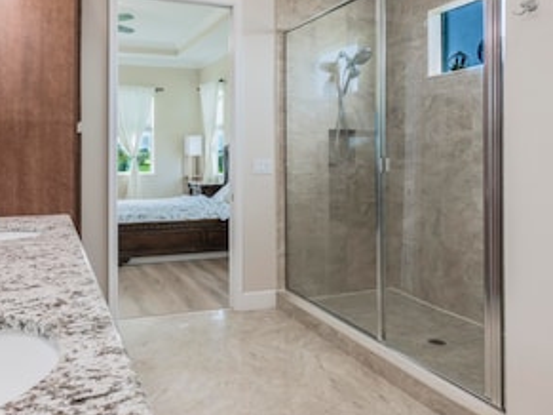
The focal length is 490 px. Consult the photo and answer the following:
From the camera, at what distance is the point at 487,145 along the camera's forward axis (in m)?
2.05

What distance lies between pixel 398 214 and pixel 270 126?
1.09 meters

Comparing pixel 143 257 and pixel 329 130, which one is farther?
pixel 143 257

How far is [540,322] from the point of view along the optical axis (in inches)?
73.3

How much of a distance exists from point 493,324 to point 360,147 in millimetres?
1589

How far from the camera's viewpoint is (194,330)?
3.28 metres

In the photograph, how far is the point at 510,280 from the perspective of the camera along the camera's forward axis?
1967mm

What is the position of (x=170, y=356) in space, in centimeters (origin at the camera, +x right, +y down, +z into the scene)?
(-63, 84, 287)

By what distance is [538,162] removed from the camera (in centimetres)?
179

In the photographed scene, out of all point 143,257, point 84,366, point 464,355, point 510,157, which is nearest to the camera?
point 84,366

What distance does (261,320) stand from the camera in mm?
3516

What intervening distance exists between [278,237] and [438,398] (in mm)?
1676

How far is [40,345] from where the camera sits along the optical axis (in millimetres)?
839

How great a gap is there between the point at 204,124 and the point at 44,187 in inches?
235

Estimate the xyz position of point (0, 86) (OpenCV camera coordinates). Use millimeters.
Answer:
(-1328, -580, 2149)

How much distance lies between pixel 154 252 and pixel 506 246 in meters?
3.83

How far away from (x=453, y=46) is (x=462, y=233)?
1194 millimetres

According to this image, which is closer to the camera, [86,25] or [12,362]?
[12,362]

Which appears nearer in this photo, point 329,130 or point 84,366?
point 84,366

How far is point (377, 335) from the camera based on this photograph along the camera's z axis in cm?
292

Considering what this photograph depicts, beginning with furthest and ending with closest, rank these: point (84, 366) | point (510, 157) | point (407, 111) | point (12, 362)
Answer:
point (407, 111) > point (510, 157) > point (12, 362) > point (84, 366)

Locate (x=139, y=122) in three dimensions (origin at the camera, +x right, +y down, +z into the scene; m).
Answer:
(-2.32, -1.44, 7.84)

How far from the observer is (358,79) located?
11.1 feet
